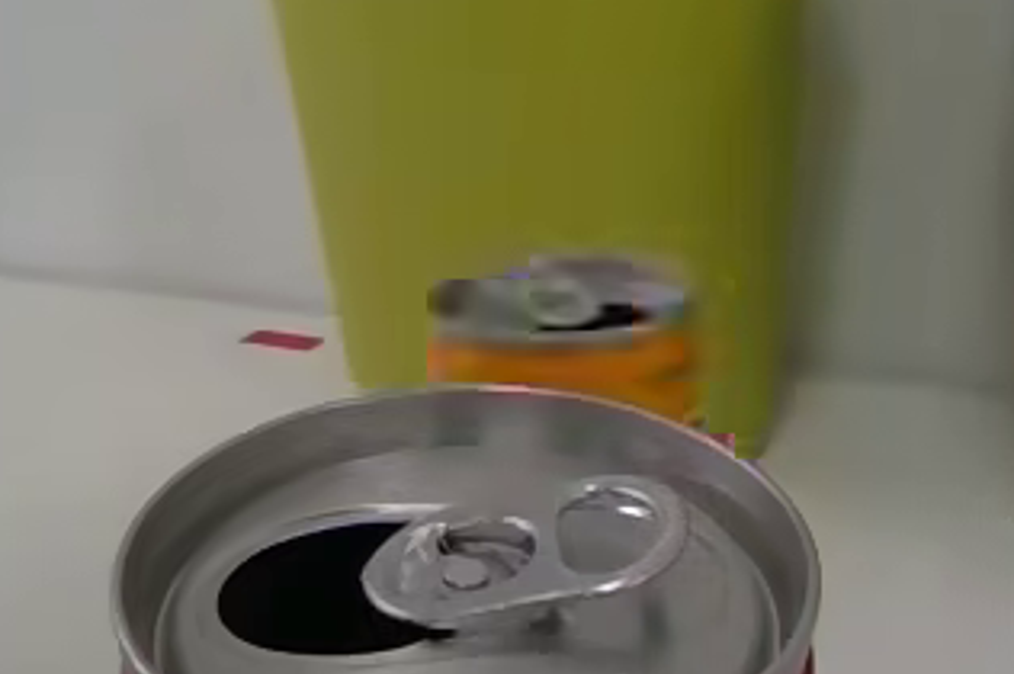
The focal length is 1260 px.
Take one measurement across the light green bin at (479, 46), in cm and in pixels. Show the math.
Real span ≈ 16.8 cm
Edges: (292, 88), (795, 127)
Span in pixels = √((795 - 292)² + (127 - 88)²) = 505 px
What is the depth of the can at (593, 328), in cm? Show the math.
Real span ≈ 5.1 cm
Edges: (430, 302), (696, 346)
Span in pixels = √((696 - 430)² + (346 - 302)²) = 270 px
Distance = focal length × real span / span in pixels = 1260 × 5.1 / 270 = 23.8 cm
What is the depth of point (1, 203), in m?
0.756
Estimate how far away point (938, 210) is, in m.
0.508
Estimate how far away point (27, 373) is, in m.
0.607
